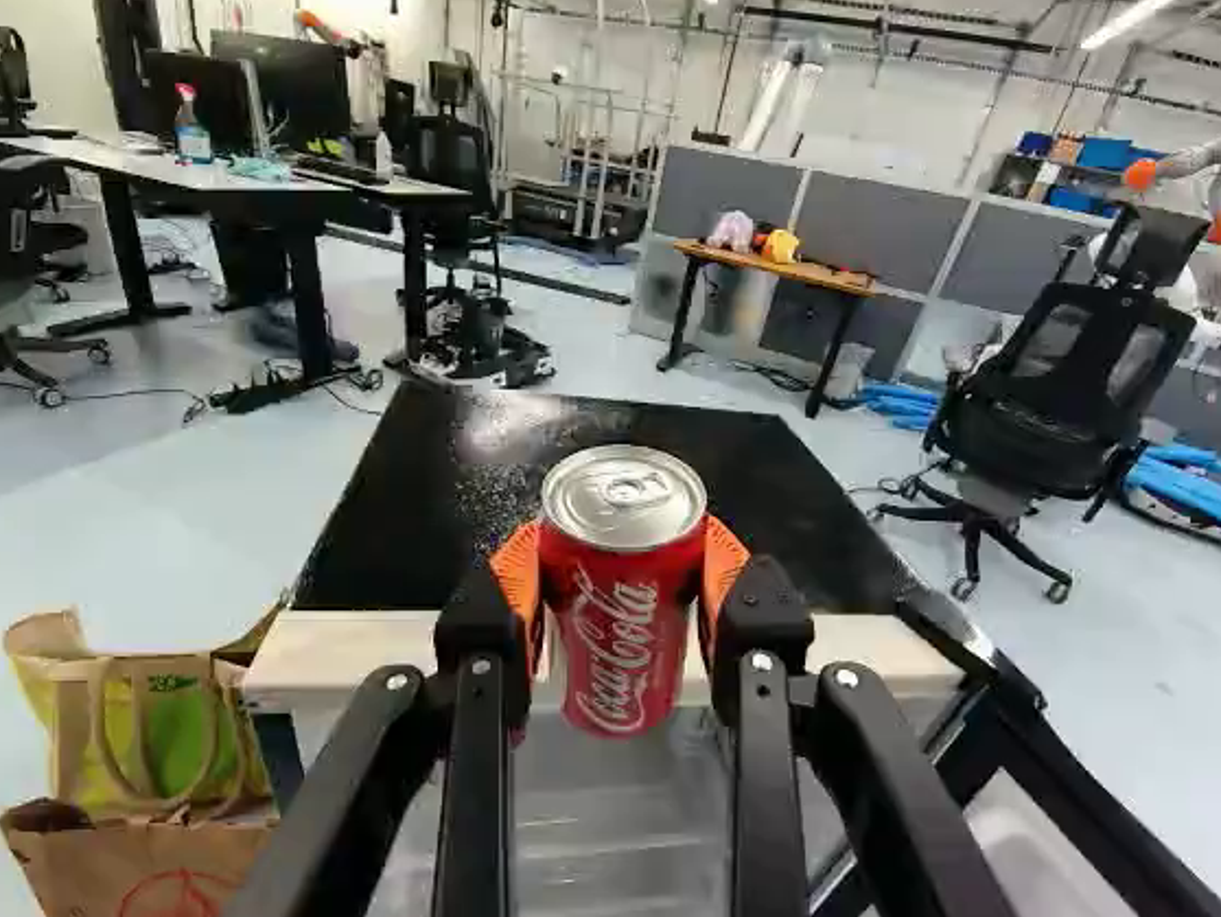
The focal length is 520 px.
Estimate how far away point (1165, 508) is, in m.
2.37
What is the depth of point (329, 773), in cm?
10.1
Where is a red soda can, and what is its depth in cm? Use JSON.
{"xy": [622, 504], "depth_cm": 17.2}
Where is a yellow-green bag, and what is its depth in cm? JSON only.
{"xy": [149, 734], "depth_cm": 82.4}
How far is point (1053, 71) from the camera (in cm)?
582.7
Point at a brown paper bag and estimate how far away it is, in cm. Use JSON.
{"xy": [130, 887], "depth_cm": 58.6}
